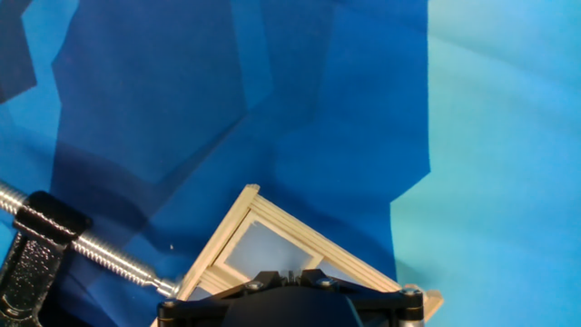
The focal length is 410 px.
The surface at (481, 238) is at a depth of 0.277 m.
Along the camera's viewing axis, the surface at (8, 157) is 0.274 m out.
The surface at (353, 202) appears at a camera distance of 0.274 m.
The range from the camera to the surface at (369, 232) is 0.279 m.
